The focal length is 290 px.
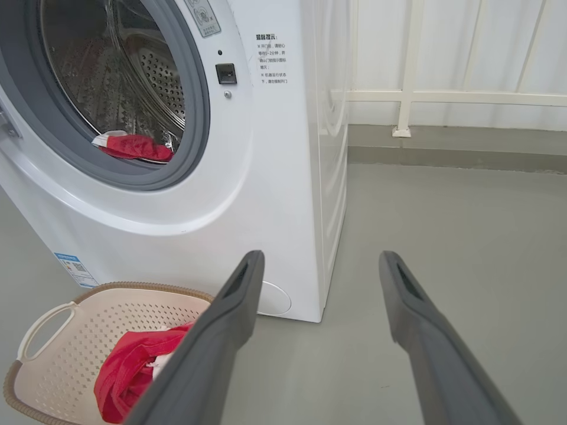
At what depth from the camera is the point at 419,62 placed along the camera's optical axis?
3.529ft

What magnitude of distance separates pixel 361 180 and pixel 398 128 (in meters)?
0.31

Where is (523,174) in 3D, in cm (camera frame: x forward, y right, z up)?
(96.6, 86.0, 14.1)

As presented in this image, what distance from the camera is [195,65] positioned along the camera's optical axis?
35.8cm

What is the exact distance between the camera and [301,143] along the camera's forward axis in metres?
0.35

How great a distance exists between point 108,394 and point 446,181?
1080 millimetres

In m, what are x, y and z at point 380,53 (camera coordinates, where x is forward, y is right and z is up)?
(1.105, 0.365, 0.600)

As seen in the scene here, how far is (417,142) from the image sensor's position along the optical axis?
1.12 metres

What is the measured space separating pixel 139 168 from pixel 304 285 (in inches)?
13.22

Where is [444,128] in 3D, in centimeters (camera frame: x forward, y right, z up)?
(120.7, 68.5, 36.2)

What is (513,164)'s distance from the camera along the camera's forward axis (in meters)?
0.98

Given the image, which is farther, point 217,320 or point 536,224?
point 536,224

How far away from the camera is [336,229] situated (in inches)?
26.79

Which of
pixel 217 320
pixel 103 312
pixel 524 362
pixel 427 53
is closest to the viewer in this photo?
pixel 217 320

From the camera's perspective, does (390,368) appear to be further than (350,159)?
No

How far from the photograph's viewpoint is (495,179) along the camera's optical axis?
0.96 m

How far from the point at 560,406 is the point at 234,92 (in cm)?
67.7

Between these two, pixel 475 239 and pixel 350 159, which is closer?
pixel 475 239

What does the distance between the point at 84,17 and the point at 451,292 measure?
96.6cm

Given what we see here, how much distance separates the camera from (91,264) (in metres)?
0.64

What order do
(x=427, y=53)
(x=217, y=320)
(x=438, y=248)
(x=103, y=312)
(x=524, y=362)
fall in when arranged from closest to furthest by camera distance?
(x=217, y=320)
(x=524, y=362)
(x=103, y=312)
(x=438, y=248)
(x=427, y=53)

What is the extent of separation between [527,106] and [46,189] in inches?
61.11

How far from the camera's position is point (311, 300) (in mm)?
518
